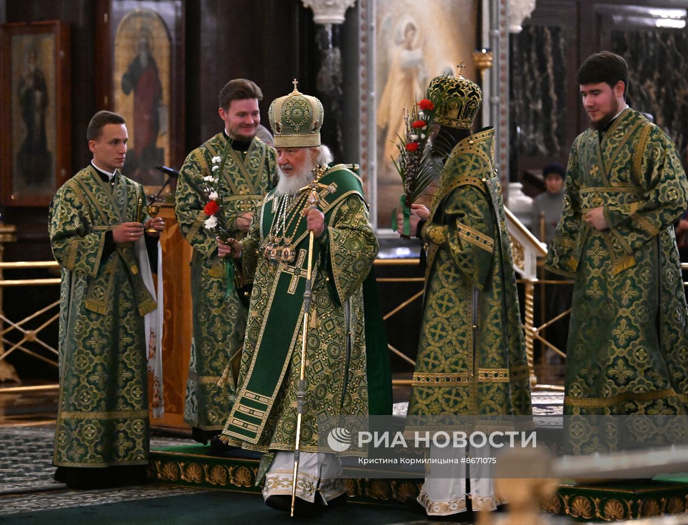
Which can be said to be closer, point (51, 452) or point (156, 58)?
point (51, 452)

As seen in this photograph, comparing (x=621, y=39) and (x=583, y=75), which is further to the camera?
(x=621, y=39)

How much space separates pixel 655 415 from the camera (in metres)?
10.8

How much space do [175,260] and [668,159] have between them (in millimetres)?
5108

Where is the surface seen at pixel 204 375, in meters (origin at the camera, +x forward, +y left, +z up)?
(13.48, 0.73, -0.59)

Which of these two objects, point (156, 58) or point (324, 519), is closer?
point (324, 519)

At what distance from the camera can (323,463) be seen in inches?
433

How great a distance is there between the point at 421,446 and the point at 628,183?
1425 mm

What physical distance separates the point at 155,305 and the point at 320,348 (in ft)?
6.97

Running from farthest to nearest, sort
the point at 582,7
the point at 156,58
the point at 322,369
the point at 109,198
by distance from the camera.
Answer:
the point at 582,7
the point at 156,58
the point at 109,198
the point at 322,369

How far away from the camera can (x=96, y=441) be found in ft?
41.0

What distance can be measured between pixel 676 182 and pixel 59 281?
10.1 m

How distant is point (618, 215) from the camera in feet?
35.6

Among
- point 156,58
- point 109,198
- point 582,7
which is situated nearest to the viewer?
point 109,198

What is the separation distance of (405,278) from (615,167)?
33.9 feet

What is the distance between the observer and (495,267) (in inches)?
425

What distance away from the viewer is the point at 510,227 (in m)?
20.5

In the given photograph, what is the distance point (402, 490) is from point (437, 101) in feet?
5.93

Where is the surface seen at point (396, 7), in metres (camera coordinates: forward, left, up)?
(22.38, -0.45, 2.21)

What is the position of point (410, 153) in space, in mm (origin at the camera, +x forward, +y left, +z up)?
(10837, -281, 458)

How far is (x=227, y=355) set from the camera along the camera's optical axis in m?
13.4

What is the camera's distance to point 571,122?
28269mm

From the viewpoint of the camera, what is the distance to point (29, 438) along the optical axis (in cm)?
1580
